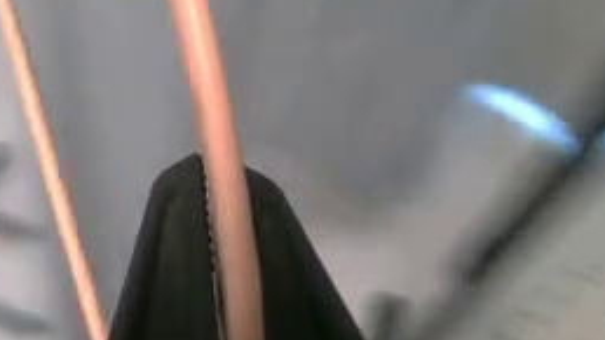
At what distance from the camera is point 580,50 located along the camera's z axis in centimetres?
136.5

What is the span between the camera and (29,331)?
1.119 metres

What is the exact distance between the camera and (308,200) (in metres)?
1.327

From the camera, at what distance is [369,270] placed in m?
1.300

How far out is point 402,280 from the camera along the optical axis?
1.305 m

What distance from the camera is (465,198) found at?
141.7cm

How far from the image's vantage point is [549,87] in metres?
1.451

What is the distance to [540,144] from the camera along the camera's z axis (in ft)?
4.894

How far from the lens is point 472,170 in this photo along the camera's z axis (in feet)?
4.763
